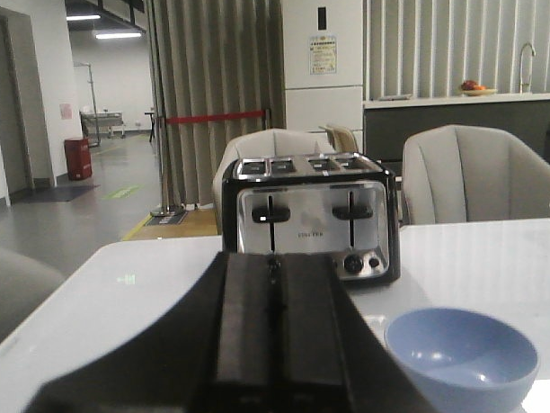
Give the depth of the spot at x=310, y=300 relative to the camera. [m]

0.096

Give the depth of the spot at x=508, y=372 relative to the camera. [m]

0.428

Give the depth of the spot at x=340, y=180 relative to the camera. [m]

0.620

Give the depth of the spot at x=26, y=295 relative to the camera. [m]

0.710

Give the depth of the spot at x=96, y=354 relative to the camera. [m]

0.536

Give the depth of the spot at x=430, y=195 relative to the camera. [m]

1.365

